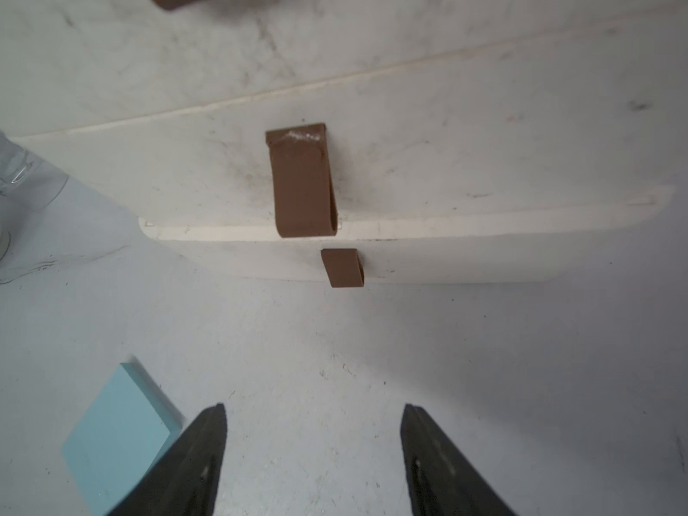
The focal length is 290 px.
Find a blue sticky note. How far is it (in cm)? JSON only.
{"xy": [127, 428], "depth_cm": 22.5}
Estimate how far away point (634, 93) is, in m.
0.070
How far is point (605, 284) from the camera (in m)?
0.172
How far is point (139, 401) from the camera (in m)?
0.227
